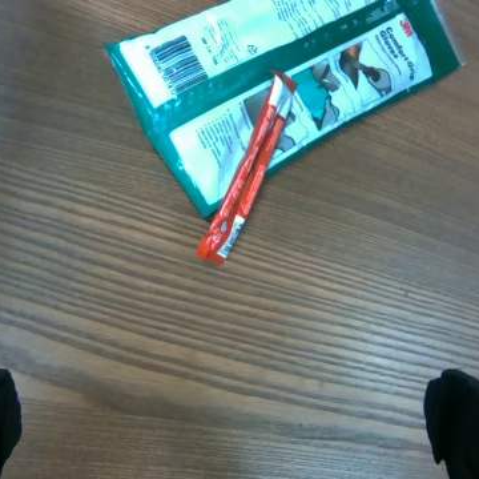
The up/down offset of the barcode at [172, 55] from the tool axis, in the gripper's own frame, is 2.2 in up.
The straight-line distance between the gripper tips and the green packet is 13.7 in.
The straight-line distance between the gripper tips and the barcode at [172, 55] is 10.9 in.
